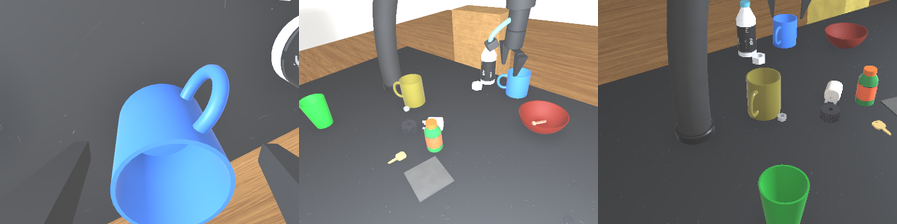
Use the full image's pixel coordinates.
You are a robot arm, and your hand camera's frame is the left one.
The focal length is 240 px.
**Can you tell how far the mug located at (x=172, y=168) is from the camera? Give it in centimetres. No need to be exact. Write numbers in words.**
Twenty-three centimetres

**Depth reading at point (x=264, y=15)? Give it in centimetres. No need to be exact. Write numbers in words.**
Nineteen centimetres

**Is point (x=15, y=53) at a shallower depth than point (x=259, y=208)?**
Yep

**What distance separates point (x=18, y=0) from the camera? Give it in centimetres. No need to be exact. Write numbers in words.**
Eighteen centimetres

